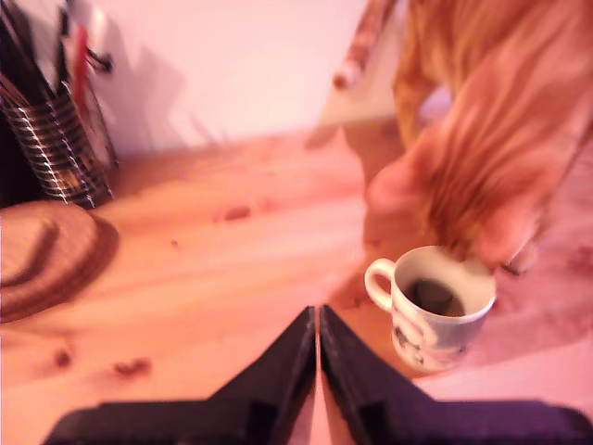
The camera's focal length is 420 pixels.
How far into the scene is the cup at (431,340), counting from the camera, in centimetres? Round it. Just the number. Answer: 35
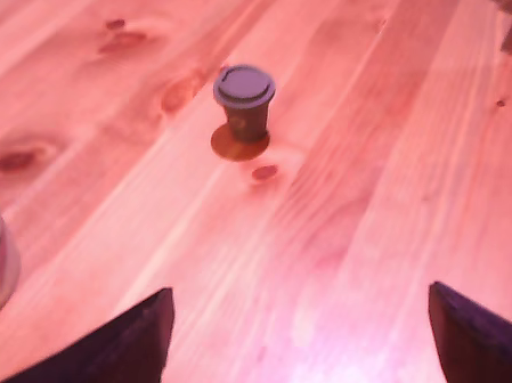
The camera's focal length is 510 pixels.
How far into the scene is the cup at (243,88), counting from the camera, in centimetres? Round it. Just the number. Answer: 30
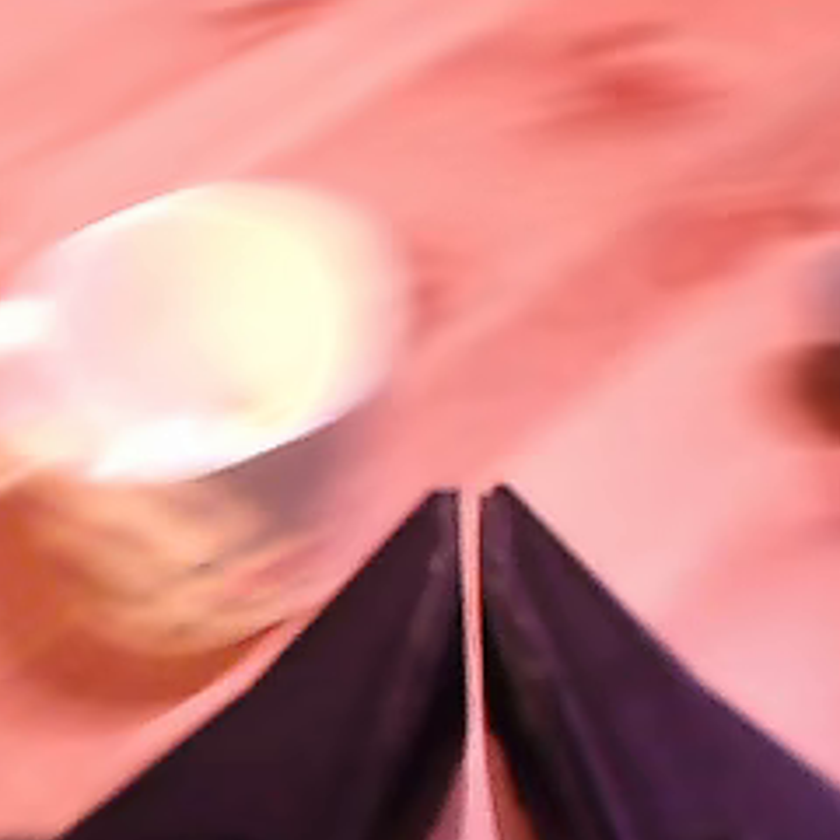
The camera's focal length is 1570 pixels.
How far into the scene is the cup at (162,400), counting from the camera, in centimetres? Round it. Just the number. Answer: 42
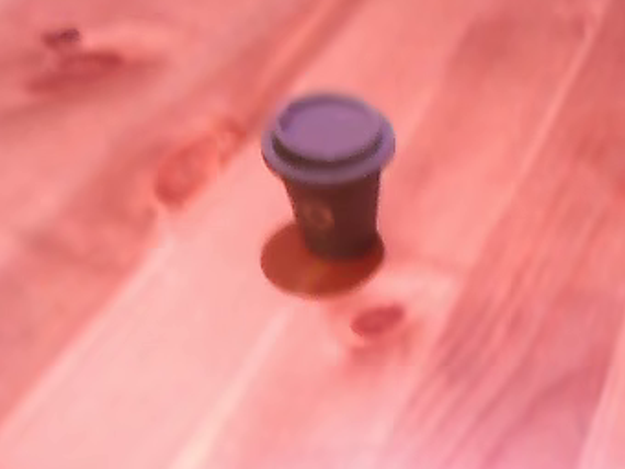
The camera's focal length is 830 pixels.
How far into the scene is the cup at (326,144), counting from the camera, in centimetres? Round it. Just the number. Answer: 22
